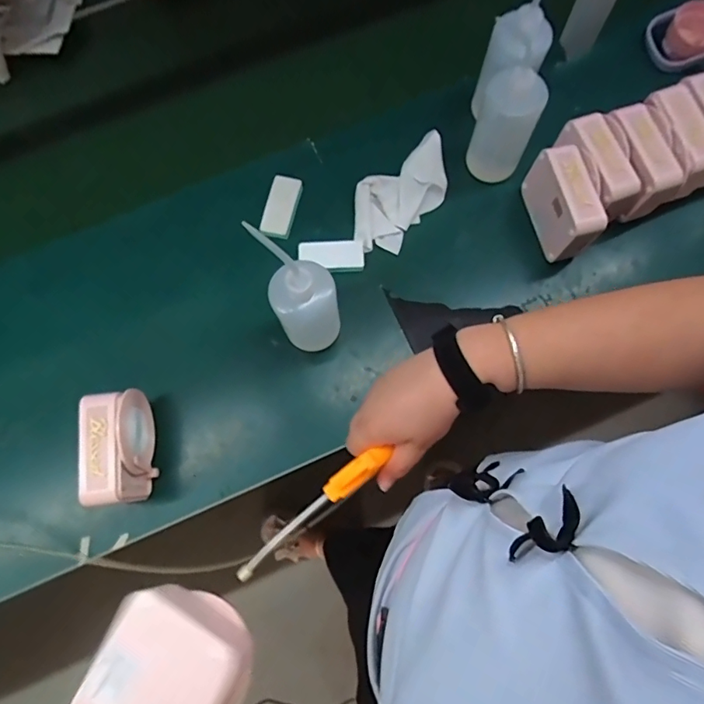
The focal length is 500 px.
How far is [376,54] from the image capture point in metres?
0.816

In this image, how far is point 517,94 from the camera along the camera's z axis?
1.942ft

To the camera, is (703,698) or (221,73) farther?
(221,73)

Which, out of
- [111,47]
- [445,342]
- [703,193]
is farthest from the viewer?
[111,47]

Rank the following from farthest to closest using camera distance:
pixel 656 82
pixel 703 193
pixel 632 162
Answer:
pixel 656 82 → pixel 703 193 → pixel 632 162

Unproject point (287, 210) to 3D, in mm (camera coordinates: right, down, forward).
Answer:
(-92, -204, 711)

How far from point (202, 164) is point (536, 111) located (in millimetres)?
677

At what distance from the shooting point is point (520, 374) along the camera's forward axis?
38.8 centimetres

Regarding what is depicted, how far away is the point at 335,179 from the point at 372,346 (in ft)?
0.952

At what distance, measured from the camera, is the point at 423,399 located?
0.407m

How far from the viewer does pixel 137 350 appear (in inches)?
28.27

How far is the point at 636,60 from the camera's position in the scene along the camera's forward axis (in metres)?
0.751

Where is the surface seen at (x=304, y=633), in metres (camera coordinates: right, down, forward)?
(-0.120, 0.708, 1.246)

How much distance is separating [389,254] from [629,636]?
569 mm

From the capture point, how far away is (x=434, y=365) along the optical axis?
0.409 m

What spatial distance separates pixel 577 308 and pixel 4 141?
1.053 meters

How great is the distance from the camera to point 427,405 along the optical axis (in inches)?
16.06

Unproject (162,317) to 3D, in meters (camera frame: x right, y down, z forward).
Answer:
(-0.273, -0.050, 0.716)

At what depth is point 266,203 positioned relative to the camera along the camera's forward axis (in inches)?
28.09

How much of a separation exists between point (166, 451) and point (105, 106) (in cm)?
66.9

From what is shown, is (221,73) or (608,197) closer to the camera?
(608,197)

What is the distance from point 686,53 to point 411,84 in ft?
1.354

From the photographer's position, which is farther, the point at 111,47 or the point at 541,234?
the point at 111,47
